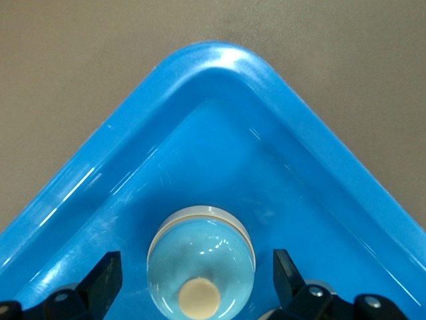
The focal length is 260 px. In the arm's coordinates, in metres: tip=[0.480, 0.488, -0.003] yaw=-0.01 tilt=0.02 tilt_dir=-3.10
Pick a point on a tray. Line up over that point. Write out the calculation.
Tray: at (219, 62)
Going straight down, the gripper lands at: (197, 255)
Gap right in the image ≈ 0.015 m
Gap up in the image ≈ 0.108 m
Image right, in the arm's axes = (cos(yaw), sin(yaw)) = (cos(-0.01), sin(-0.01)) = (1.000, -0.010)
Image up, in the arm's axes = (-sin(yaw), cos(yaw)) = (0.010, 1.000)
Move = gap right · image right + gap up · image up = 0.015 · (1.000, -0.010) + 0.108 · (0.010, 1.000) = (0.016, 0.108) m
New position = tip + move = (0.480, 0.488) + (0.016, 0.108) = (0.496, 0.596) m
Distance to move = √(0.016² + 0.108²) = 0.109 m
Lined up to begin with (within 0.02 m)? 0.109 ≥ 0.02, so no
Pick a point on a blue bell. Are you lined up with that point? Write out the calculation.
Blue bell: at (200, 269)
Going straight down, the gripper lands at: (197, 255)
Gap right in the image ≈ 0.005 m
Gap up in the image ≈ 0.014 m, ignoring height (the point only appears below the landing spot because of the viewpoint)
Image right, in the arm's axes = (cos(yaw), sin(yaw)) = (cos(-0.01), sin(-0.01)) = (1.000, -0.010)
Image up, in the arm's axes = (-sin(yaw), cos(yaw)) = (0.010, 1.000)
Move = gap right · image right + gap up · image up = 0.005 · (1.000, -0.010) + 0.014 · (0.010, 1.000) = (0.005, 0.014) m
New position = tip + move = (0.480, 0.488) + (0.005, 0.014) = (0.485, 0.502) m
Distance to move = √(0.005² + 0.014²) = 0.015 m
Lined up (within 0.02 m)? 0.015 < 0.02, so yes
